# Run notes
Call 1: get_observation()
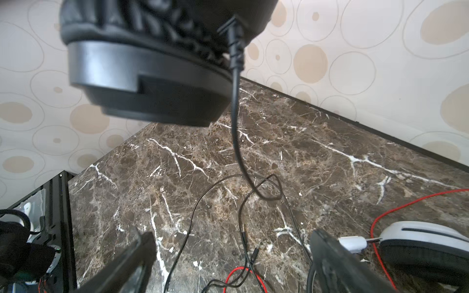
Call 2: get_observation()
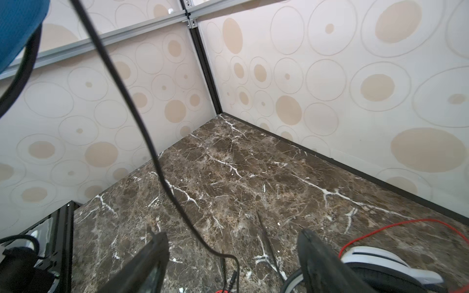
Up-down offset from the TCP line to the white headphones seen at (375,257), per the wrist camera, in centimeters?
16.1 centimetres down
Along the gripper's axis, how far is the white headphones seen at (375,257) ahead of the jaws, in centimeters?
Roughly 8.1 centimetres
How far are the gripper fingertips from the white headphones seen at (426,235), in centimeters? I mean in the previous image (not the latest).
Roughly 26.9 centimetres
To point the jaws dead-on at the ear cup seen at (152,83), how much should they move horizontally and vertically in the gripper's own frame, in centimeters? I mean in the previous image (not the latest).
3.7 centimetres left / 7.7 centimetres up
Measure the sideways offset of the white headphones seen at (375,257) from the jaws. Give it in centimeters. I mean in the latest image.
21.0 centimetres right
